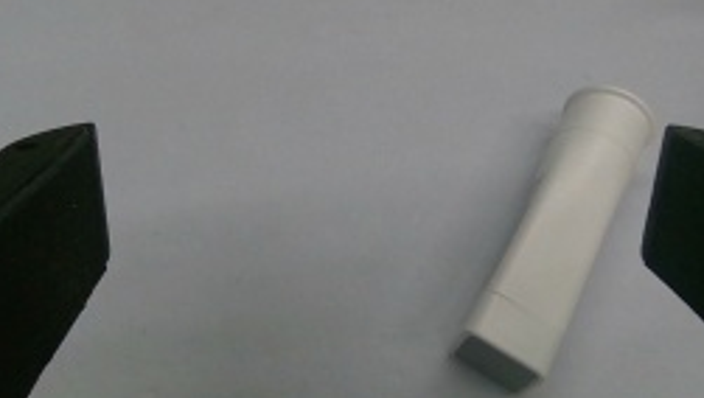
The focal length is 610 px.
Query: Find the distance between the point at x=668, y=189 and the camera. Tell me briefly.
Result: Looking through the camera, the point at x=668, y=189 is about 9.7 centimeters away.
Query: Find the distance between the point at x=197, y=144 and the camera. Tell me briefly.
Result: Looking through the camera, the point at x=197, y=144 is about 18.4 centimeters away.
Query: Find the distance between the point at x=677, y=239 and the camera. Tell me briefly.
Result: Looking through the camera, the point at x=677, y=239 is about 9.6 centimeters away.
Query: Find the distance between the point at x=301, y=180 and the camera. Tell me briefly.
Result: Looking through the camera, the point at x=301, y=180 is about 18.1 centimeters away.
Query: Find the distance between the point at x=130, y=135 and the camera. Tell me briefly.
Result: Looking through the camera, the point at x=130, y=135 is about 18.3 centimeters away.
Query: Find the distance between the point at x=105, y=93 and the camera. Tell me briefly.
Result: Looking through the camera, the point at x=105, y=93 is about 19.0 centimeters away.
